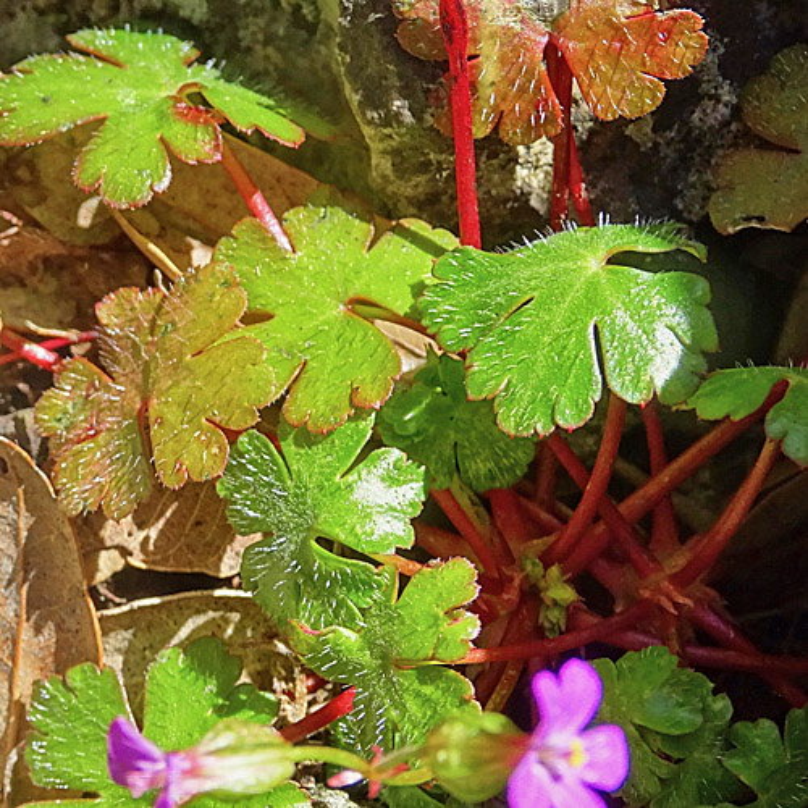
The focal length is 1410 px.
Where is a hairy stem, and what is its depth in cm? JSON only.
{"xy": [661, 485], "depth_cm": 14.6}
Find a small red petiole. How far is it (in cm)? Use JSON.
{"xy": [254, 199], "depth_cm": 15.6}
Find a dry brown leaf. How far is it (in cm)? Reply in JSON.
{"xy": [202, 621], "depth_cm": 16.0}
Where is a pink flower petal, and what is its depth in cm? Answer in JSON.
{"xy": [566, 698], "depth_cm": 9.9}
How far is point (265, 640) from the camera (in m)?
0.161
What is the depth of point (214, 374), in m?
0.146
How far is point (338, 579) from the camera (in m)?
0.136
